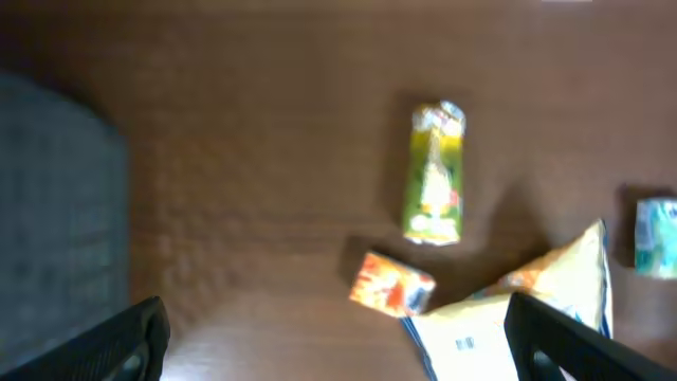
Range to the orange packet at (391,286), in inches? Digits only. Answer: 13.9
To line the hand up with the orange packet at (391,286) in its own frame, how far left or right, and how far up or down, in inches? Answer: 2.1 right; 6.7 down
